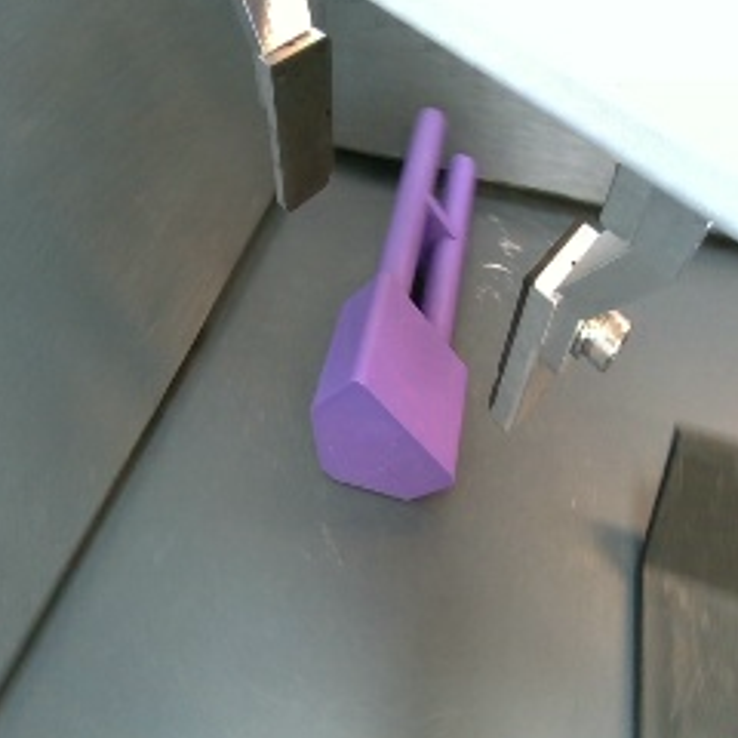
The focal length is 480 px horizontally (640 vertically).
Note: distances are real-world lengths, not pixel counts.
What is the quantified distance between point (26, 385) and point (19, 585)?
55 millimetres

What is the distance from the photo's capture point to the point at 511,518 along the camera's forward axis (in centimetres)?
19.3

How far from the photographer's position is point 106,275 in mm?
208

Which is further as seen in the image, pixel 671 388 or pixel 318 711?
pixel 671 388

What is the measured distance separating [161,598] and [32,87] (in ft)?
0.547

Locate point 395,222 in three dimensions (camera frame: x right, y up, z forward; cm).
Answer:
(1.1, 4.8, 21.3)

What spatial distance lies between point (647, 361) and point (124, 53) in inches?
10.68

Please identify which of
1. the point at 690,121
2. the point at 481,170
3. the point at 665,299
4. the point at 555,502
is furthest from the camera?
the point at 481,170

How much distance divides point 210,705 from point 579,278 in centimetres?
15.7

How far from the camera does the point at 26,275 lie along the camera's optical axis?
0.187 metres

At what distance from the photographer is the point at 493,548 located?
0.616 feet

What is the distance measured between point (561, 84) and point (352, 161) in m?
0.247

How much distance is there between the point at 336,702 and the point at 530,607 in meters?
0.075

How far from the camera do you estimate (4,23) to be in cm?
19.6

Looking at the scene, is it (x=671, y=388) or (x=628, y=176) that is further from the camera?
(x=671, y=388)

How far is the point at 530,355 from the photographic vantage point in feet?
0.392

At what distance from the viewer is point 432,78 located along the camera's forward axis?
0.914ft

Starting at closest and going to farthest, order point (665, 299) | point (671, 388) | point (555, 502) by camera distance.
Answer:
point (555, 502), point (671, 388), point (665, 299)

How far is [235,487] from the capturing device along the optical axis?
20.4 cm

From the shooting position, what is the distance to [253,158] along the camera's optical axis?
0.273 metres

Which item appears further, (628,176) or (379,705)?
(379,705)

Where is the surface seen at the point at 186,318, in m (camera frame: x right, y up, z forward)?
(-0.088, 0.018, 0.231)

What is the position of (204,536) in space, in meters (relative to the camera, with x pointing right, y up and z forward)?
(-0.067, -0.051, 0.195)
